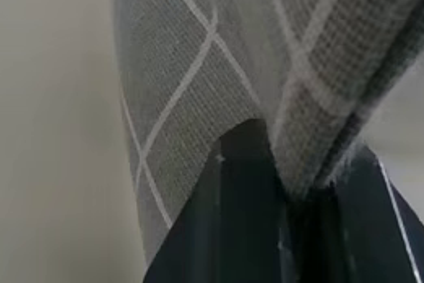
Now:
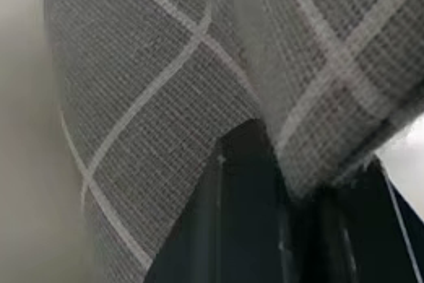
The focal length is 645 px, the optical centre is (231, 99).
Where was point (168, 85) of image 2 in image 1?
moved
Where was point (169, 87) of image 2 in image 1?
moved
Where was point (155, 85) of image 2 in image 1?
moved
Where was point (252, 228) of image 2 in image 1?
on the gripper
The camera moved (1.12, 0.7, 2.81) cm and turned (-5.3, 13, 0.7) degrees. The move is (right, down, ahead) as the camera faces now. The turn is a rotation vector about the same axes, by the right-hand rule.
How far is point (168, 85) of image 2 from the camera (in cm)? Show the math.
Match in image 1: it moved, so can't triangulate
Estimated depth ≈ 10.8 cm
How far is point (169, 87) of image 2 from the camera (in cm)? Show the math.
Match in image 1: it moved, so can't triangulate
Estimated depth ≈ 10.8 cm
